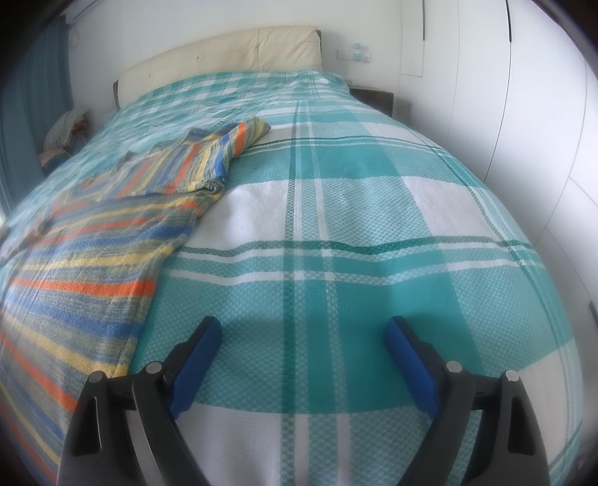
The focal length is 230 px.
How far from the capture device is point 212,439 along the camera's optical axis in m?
0.07

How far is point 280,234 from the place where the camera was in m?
0.14

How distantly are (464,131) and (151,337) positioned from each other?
131.4 cm

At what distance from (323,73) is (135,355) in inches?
59.91

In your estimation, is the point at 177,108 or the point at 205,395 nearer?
the point at 205,395

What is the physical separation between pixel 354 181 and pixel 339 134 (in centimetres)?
11.7

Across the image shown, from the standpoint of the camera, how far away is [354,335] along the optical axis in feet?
0.32

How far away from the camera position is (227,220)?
0.16 metres

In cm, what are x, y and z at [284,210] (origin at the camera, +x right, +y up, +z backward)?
(-1.3, 3.3, -16.2)

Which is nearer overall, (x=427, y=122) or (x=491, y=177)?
(x=491, y=177)

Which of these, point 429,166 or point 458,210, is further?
point 429,166

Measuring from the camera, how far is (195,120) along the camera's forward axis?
44.8cm

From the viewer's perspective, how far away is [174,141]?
0.31 m

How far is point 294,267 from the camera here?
0.12m

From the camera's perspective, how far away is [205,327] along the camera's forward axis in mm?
90

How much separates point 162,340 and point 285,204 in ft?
0.40

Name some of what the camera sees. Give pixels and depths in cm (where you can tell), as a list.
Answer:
- cream headboard [232, 52]
- dark nightstand [374, 97]: 113.7 cm
- bedspread [374, 208]: 15.9 cm

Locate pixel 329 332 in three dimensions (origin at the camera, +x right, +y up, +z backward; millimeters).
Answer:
(12, -34, -99)
